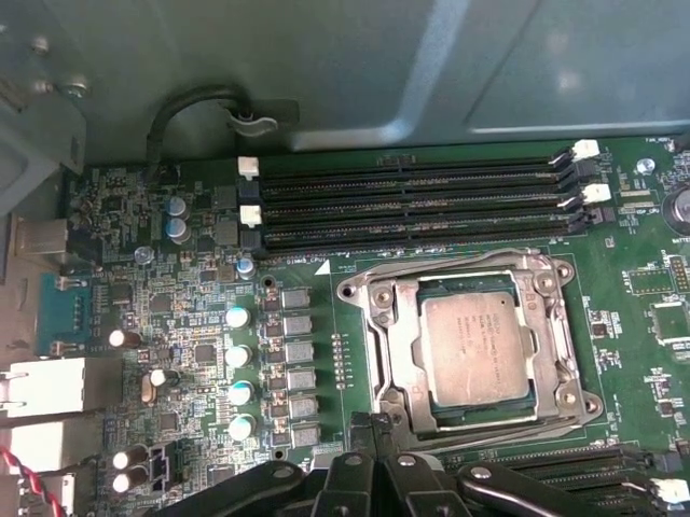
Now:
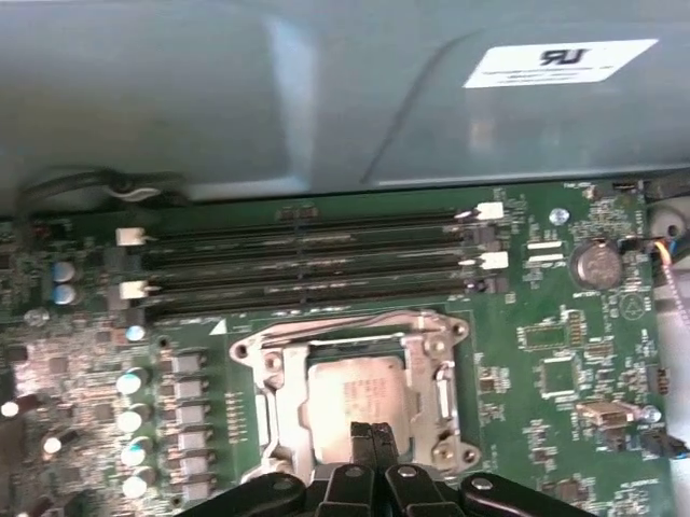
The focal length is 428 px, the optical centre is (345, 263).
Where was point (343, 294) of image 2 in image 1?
[447, 234]
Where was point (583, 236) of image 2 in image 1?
[671, 185]
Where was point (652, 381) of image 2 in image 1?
out of view
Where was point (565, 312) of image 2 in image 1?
[667, 257]
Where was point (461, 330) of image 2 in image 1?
[566, 272]
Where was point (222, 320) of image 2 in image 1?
[327, 260]
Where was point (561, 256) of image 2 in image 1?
[653, 204]
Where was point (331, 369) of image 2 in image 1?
[443, 304]
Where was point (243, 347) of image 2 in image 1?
[349, 287]
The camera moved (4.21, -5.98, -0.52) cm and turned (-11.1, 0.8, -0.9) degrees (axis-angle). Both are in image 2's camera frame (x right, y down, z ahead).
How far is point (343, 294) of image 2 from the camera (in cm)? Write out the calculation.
In image 1: (447, 234)
Lens distortion: small
Corrected for the turn = (447, 234) rotated by (11.1, -0.8, 0.9) degrees = (445, 150)
Shift in y = 150 − 294 = -144 px
Pixels from centre = 150 − 263 = -113 px
Depth = (focal length × move down − pixels from centre × move ahead) ÷ shift = (428 × (-5.98) − (-113) × (-0.52)) ÷ (-144) = (-2559.44 − 58.76) ÷ (-144) = -2618.2 ÷ (-144) = 18.2 cm
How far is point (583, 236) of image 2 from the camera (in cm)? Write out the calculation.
In image 1: (671, 185)
Lens distortion: small
Corrected for the turn = (671, 185) rotated by (11.1, -0.8, 0.9) degrees = (681, 102)
Shift in y = 102 − 236 = -134 px
Pixels from centre = 102 − 263 = -161 px
Depth = (focal length × move down − pixels from centre × move ahead) ÷ shift = (428 × (-5.98) − (-161) × (-0.52)) ÷ (-134) = (-2559.44 − 83.72) ÷ (-134) = -2643.16 ÷ (-134) = 19.7 cm
